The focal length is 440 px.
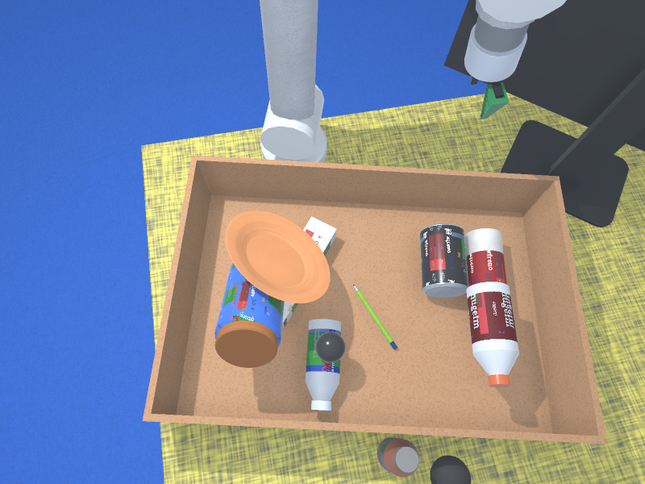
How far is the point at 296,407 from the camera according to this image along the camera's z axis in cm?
68.9

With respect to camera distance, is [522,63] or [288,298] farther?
[522,63]

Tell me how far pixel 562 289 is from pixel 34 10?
214.6 cm

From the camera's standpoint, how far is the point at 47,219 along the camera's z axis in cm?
145.0

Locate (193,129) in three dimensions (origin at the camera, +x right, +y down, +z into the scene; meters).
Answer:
(-0.467, -0.406, 1.602)

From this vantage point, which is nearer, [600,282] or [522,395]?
[522,395]

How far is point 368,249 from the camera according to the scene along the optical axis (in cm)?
79.3

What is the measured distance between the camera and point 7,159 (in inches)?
60.24

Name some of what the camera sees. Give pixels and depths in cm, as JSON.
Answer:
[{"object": "jar", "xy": [247, 323], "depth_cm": 55.6}, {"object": "can", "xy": [443, 260], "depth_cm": 71.2}, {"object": "bottle", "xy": [493, 330], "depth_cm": 62.4}]

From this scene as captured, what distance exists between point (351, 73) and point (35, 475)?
1.637 meters

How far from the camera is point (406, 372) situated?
28.15 inches

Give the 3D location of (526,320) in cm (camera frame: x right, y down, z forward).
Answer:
(34.5, 13.3, 75.4)

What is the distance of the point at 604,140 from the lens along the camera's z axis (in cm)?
73.0

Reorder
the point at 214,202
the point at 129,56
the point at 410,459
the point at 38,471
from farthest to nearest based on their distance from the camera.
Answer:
1. the point at 129,56
2. the point at 38,471
3. the point at 214,202
4. the point at 410,459

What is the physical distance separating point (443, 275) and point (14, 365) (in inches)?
49.46

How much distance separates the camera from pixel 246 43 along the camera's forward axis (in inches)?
69.51

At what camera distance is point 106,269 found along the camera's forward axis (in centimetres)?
139.3

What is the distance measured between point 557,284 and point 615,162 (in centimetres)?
35.2
